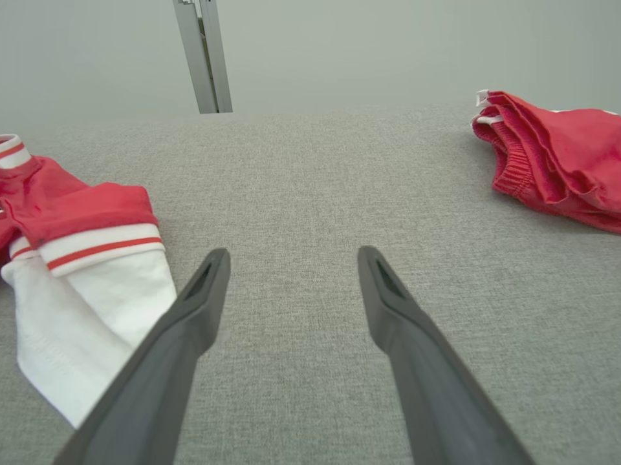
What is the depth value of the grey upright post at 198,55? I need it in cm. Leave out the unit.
63.8
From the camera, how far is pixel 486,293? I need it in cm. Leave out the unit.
19.2
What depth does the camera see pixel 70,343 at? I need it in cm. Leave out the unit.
14.7
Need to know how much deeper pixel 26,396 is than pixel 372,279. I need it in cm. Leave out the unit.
5.2
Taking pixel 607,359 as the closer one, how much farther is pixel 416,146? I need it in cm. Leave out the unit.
15.1
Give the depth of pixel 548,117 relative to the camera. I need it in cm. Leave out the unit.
24.7
